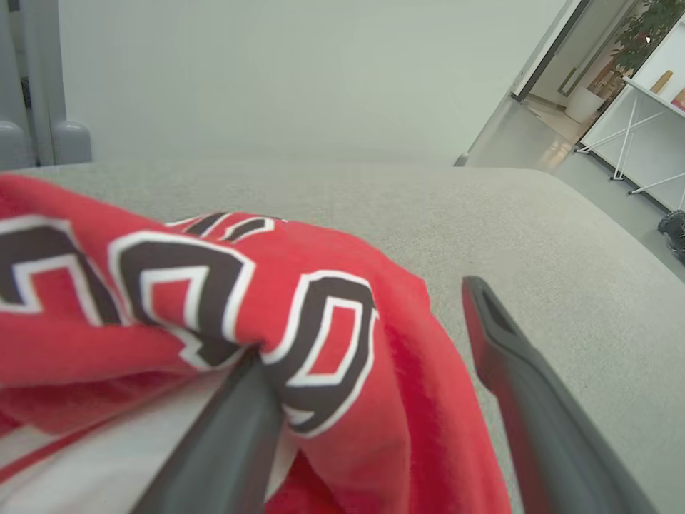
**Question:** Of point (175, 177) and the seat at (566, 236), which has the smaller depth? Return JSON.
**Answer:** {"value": "point (175, 177)"}

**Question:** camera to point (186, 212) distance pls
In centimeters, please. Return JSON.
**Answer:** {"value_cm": 29.0}

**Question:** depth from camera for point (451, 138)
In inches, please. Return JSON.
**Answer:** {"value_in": 39.6}

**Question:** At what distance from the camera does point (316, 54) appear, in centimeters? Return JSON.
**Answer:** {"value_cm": 63.7}

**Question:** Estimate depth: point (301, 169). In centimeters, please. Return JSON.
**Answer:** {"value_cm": 40.7}

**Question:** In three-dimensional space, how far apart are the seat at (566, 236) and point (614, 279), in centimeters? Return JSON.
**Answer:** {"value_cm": 9.9}

